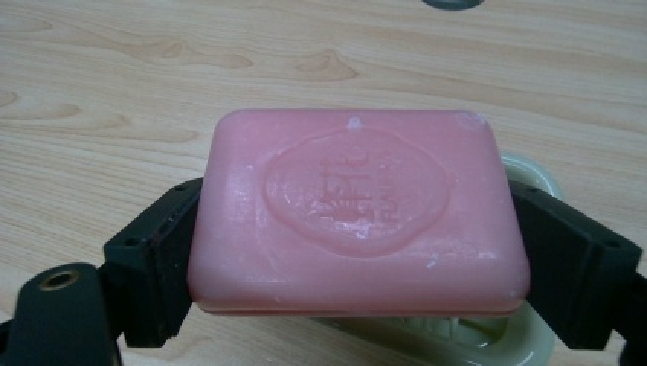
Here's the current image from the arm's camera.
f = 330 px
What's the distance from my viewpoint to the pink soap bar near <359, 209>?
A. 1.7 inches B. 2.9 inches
B.

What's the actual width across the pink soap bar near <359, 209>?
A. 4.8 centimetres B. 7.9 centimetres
A.

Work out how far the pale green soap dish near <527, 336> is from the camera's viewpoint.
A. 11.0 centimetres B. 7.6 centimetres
A.

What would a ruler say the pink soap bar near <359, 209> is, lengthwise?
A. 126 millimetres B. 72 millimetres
B.

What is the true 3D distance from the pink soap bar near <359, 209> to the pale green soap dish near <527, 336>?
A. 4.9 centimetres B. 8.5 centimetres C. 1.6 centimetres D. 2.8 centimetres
B.

